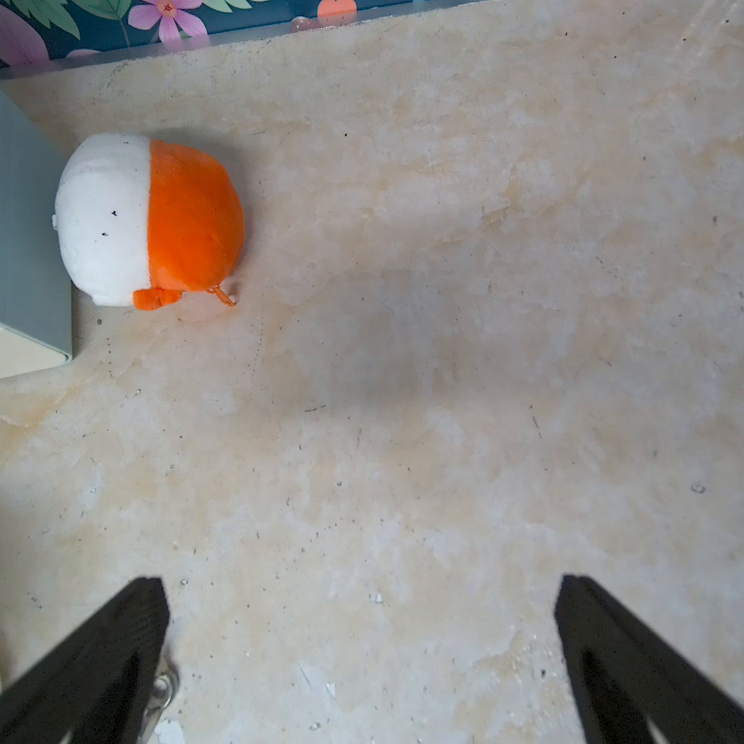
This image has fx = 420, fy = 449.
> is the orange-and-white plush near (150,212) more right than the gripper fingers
No.
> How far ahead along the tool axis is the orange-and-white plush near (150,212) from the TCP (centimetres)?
15.5 cm.
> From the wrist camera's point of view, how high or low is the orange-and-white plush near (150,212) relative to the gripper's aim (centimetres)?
Up by 5.9 cm.
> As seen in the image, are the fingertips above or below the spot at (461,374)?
Below.
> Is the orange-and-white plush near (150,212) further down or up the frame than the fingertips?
Up.
